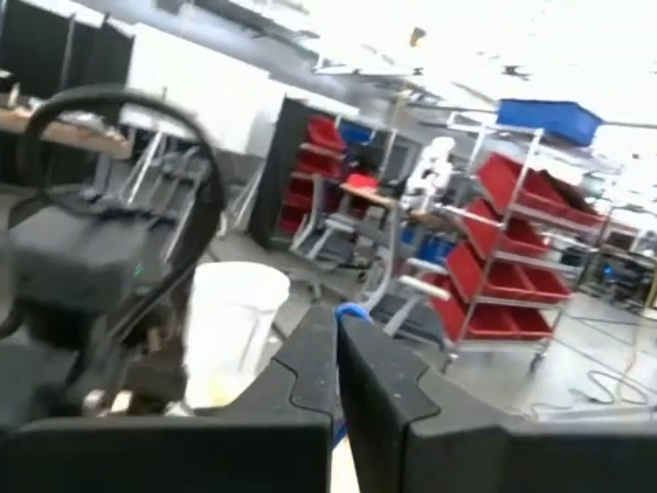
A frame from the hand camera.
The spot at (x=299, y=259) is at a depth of 453.3 cm.
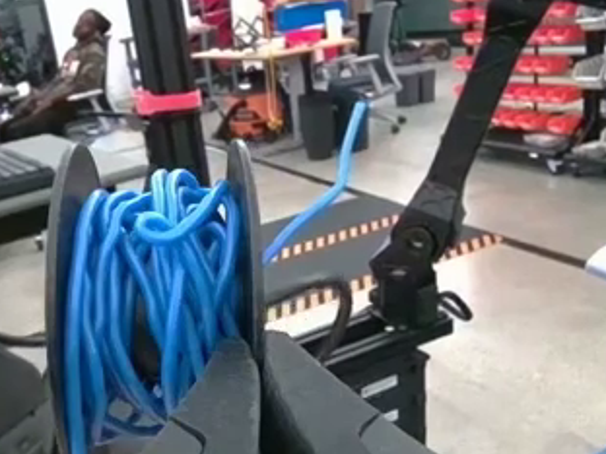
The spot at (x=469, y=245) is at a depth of 288.3 cm.
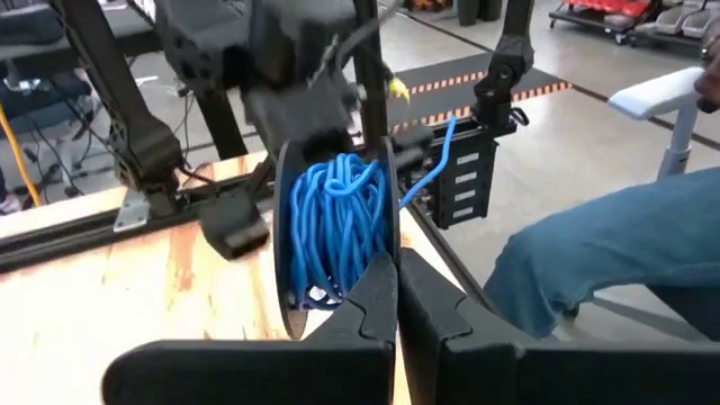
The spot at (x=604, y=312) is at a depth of 110.3 cm.
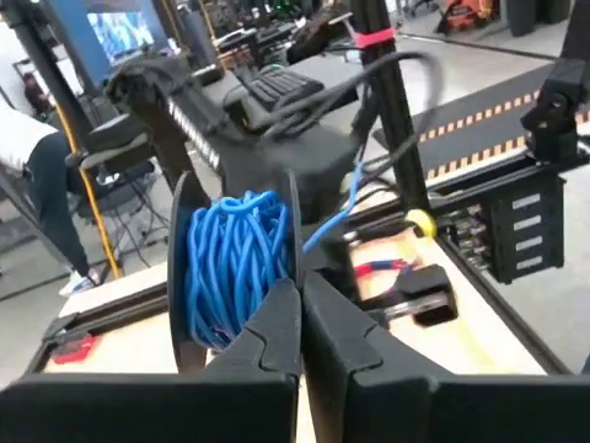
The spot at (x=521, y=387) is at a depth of 3.5 cm.
